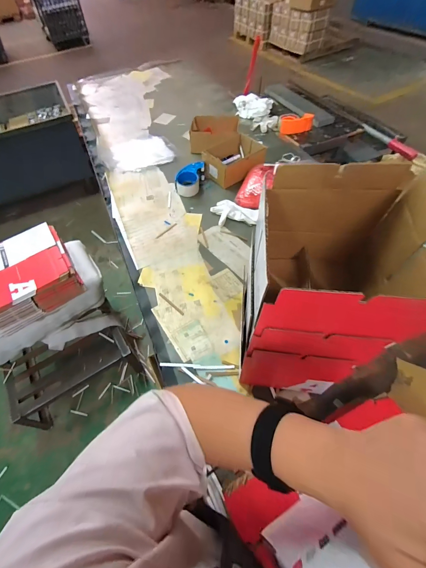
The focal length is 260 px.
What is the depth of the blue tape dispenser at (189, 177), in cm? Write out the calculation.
Edges: (190, 163), (190, 197)
Actual size ≈ 13.0 cm
Size in pixels = 197 - 163 = 34 px
Depth = focal length × actual size / size in pixels = 260 × 13.0 / 34 = 99.4 cm
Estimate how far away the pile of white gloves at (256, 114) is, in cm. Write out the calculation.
Edges: (238, 116), (277, 116)
Actual size ≈ 19.2 cm
Size in pixels = 277 - 238 = 39 px
Depth = focal length × actual size / size in pixels = 260 × 19.2 / 39 = 128.0 cm
